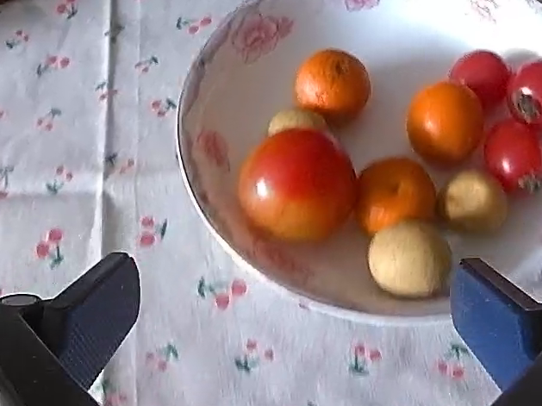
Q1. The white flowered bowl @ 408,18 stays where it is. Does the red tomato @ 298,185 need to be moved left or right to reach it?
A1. right

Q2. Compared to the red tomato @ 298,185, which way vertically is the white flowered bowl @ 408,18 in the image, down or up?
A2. up

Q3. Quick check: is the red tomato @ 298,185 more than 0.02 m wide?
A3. Yes.

